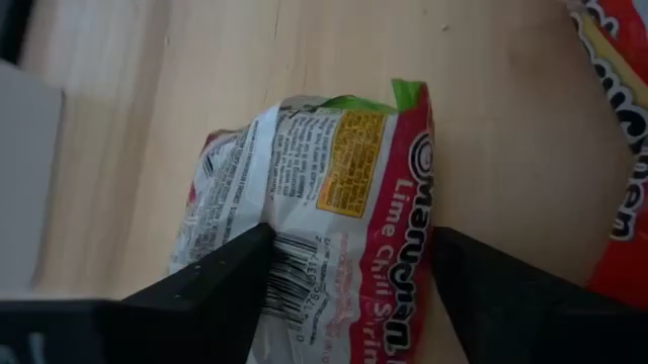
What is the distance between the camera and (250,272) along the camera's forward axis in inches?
3.27

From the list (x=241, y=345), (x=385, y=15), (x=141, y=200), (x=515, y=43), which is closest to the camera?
(x=241, y=345)

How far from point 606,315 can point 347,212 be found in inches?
2.23

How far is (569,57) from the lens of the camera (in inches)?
3.62

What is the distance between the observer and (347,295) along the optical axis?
91 mm

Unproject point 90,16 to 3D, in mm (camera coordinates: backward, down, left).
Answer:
(-239, -124, 174)

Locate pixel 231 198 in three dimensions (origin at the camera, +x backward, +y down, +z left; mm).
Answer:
(-104, 4, 30)

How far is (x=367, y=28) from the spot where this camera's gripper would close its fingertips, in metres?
0.081

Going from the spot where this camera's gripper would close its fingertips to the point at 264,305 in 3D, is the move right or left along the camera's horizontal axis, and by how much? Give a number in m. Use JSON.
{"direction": "left", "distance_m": 0.029}

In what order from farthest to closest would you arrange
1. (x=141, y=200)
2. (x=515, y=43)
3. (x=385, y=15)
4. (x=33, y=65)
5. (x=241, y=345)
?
(x=33, y=65), (x=141, y=200), (x=385, y=15), (x=515, y=43), (x=241, y=345)

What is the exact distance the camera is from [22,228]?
23.5 cm

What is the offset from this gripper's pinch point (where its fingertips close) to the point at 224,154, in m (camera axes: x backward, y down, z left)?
(-0.002, -0.030, 0.045)

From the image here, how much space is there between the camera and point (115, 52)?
212mm

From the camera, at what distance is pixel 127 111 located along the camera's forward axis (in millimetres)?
195

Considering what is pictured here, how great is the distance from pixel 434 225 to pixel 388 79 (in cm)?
5.4

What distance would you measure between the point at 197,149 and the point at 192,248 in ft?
0.222

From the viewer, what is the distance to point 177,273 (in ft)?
0.228

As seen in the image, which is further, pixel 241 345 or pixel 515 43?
pixel 515 43

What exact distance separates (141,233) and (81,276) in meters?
0.058

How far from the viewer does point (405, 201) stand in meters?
0.090

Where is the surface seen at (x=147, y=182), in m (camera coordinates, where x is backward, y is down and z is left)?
(-0.174, -0.002, 0.096)

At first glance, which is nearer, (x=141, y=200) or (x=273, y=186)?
(x=273, y=186)

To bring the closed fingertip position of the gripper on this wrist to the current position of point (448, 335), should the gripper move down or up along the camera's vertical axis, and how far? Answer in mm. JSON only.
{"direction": "down", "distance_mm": 28}

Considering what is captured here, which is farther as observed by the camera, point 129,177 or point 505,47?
point 129,177

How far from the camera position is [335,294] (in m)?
0.091

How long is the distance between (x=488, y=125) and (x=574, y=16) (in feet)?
0.122

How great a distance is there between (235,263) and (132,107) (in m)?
0.164
